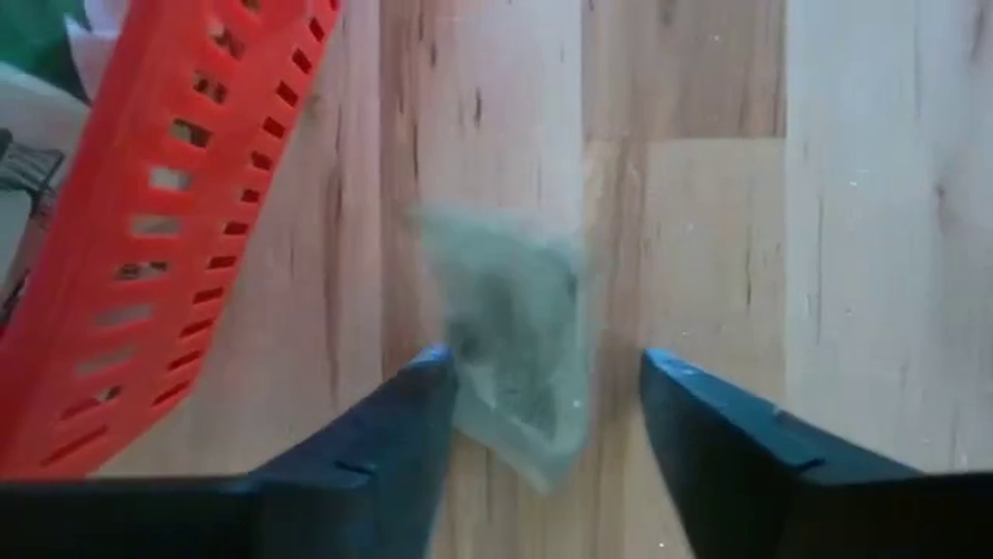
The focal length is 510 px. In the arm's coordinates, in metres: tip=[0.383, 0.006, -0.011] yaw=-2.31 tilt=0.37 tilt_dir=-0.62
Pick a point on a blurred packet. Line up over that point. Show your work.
Blurred packet: pixel (512, 350)
Where the gripper would land: (551, 367)
Error right in the image ~ -0.008 m
Error up in the image ~ 0.005 m
Image right, in the arm's axes = (cos(yaw), sin(yaw)) = (cos(-2.31), sin(-2.31)) = (-0.674, -0.739)
Image up, in the arm's axes = (-sin(yaw), cos(yaw)) = (0.739, -0.674)
Move = error right * image right + error up * image up = -0.008 * (-0.674, -0.739) + 0.005 * (0.739, -0.674) = (0.009, 0.003) m
New position = tip + move = (0.383, 0.006) + (0.009, 0.003) = (0.392, 0.009) m
Distance to move = sqrt(0.009**2 + 0.003**2) = 0.009 m
Lined up already (within 0.02 m)? 0.009 < 0.02, so yes
